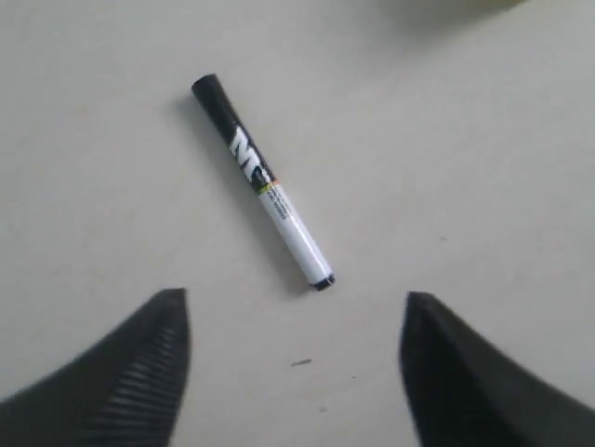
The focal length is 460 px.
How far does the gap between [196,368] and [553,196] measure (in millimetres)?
236

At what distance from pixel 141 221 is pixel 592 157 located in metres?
0.27

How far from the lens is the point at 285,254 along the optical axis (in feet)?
0.91

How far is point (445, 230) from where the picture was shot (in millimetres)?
271

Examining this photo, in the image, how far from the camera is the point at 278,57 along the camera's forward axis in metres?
0.27

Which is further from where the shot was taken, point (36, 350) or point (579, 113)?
point (36, 350)

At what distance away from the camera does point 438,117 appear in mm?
267

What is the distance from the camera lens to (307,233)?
0.27 metres

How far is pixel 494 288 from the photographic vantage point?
0.27 m

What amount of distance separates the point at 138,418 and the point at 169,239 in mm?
202

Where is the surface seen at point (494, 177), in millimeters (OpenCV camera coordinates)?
(115, -15, 268)

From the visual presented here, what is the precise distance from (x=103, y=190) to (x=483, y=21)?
0.799 ft

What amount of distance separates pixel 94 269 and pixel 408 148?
204 millimetres

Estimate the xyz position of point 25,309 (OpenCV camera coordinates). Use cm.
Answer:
(-16.8, 6.6, 28.8)

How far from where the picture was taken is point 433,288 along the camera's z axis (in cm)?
27.4

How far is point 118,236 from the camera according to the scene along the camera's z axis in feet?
0.93

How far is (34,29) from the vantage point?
0.28 meters

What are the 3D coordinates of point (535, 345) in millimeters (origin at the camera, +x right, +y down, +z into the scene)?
(141, 84, 273)

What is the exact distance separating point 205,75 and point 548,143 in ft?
0.65
